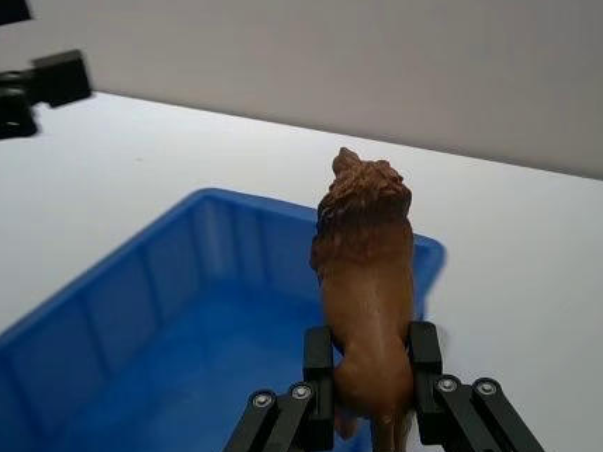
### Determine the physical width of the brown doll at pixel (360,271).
3 centimeters

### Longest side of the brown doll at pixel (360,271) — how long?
7 centimeters

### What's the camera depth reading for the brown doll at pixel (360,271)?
16 centimeters

